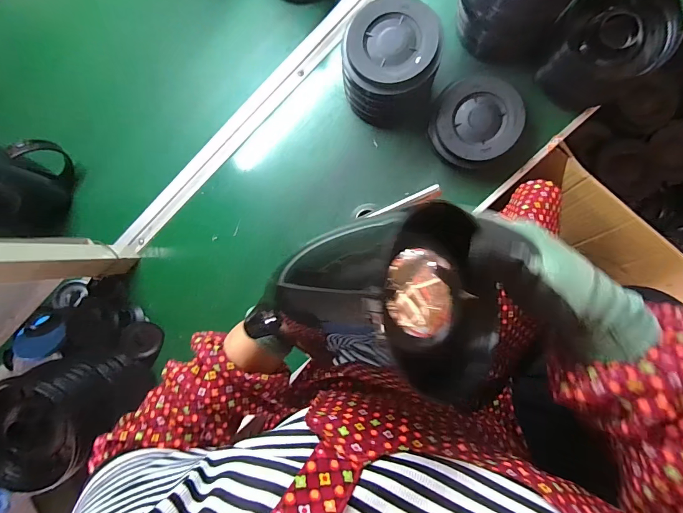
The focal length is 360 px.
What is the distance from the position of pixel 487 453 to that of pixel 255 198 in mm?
451

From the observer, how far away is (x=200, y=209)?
57.8 centimetres

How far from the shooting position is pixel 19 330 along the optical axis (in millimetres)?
550

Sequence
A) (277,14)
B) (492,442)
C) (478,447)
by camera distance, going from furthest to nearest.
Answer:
(277,14), (492,442), (478,447)

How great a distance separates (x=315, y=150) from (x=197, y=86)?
0.826 feet

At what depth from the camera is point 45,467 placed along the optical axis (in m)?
0.42

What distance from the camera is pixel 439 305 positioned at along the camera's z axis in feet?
0.88

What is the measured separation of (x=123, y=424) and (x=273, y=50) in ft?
1.88

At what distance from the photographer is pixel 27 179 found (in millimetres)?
532

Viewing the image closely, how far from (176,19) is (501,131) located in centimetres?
55.4

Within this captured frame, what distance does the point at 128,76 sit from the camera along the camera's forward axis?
1.952ft

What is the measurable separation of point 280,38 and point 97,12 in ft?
1.09

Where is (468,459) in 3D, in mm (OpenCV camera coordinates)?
(93, 151, 274)

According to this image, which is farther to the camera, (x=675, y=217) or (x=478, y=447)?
(x=675, y=217)

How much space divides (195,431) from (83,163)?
0.53 meters

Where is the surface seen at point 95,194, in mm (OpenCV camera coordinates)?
(-441, -110, 607)

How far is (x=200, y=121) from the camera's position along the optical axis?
61.2 cm

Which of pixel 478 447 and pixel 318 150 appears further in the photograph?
pixel 318 150

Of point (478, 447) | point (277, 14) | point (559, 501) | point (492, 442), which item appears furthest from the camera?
point (277, 14)

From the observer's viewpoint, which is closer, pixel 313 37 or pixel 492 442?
pixel 492 442

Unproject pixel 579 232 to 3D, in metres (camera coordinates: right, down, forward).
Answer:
(0.377, -0.039, 0.596)

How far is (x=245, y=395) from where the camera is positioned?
1.209ft

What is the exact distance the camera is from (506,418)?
0.44 meters
